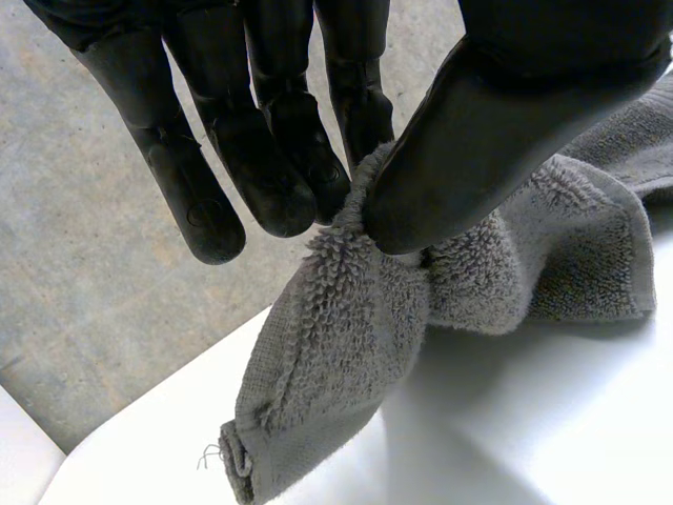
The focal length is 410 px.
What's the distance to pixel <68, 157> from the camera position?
The camera is 53.8cm from pixel <68, 157>.
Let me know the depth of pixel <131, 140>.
The depth is 56.1cm.
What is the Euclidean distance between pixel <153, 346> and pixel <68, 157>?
About 27.9cm, straight-line.
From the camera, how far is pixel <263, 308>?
Depth: 63.4cm.
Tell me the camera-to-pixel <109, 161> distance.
I'd say 55.4cm.
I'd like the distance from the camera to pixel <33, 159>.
Depth: 52.7cm.
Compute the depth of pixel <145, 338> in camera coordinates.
It's about 58.2cm away.
